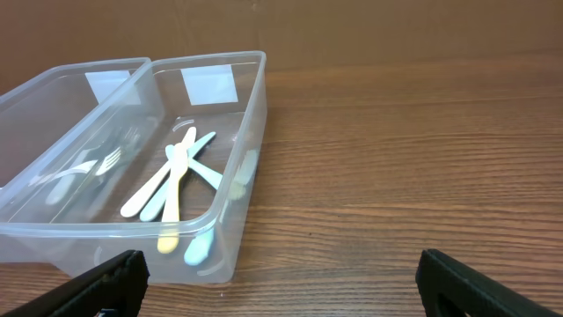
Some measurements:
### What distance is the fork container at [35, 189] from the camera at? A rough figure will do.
I'd estimate 9 inches.

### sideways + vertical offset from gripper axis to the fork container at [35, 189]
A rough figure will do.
It's 8 inches to the left and 2 inches down in the gripper's frame.

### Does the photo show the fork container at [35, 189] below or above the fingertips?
In the photo, the fork container at [35, 189] is above the fingertips.

